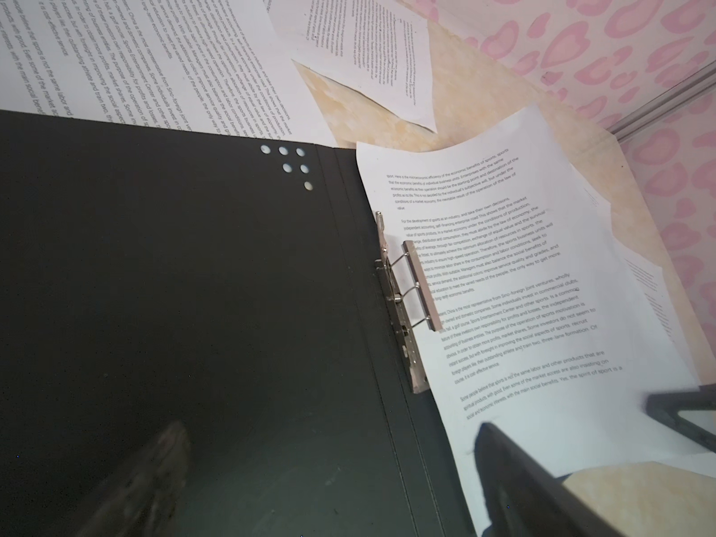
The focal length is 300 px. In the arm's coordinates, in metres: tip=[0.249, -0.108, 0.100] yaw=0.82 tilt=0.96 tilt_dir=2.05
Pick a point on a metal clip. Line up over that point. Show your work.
Metal clip: pixel (424, 287)
Where the gripper would land: (255, 429)
Gap right in the image: about 0.106 m
Gap up in the image: about 0.084 m
Image right, in the arm's axes = (cos(yaw), sin(yaw)) = (cos(0.82), sin(0.82)) = (0.682, 0.731)
Image up, in the arm's axes = (-sin(yaw), cos(yaw)) = (-0.731, 0.682)
Move = gap right * image right + gap up * image up = 0.106 * (0.682, 0.731) + 0.084 * (-0.731, 0.682) = (0.011, 0.135) m
Goal = tip + move = (0.249, -0.108) + (0.011, 0.135) = (0.260, 0.027) m
Length of the move = sqrt(0.011^2 + 0.135^2) = 0.135 m
Lined up already (within 0.02 m)? 0.135 >= 0.02, so no
